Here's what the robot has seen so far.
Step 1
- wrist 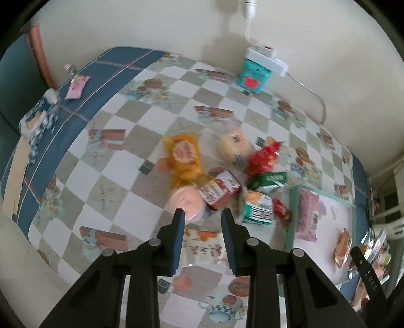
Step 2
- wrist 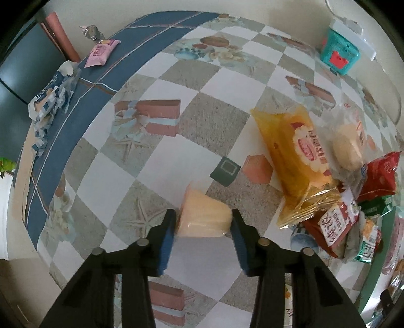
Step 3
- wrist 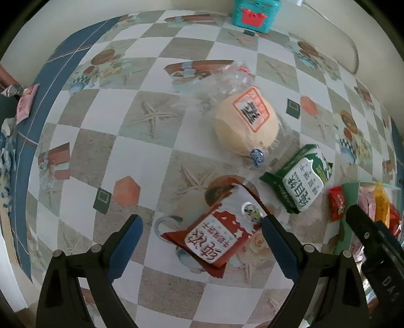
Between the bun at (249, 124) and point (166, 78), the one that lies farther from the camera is point (166, 78).
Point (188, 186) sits 0.142 m from the camera.
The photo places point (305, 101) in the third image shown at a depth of 0.159 m.
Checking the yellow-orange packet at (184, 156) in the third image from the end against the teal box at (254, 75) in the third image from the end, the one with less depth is the yellow-orange packet.
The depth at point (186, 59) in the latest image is 0.164 m.
